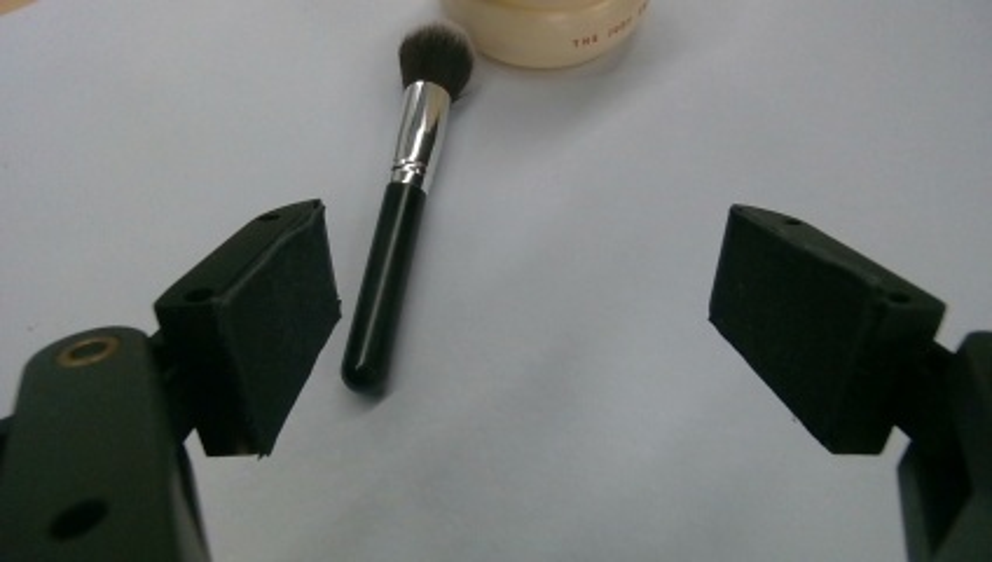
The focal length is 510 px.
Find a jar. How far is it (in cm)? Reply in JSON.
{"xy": [534, 33], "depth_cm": 22.0}
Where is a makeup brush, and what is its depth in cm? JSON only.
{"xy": [436, 50], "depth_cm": 22.1}
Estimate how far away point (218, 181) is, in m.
0.220
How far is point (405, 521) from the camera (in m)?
0.163
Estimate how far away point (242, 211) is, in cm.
21.4
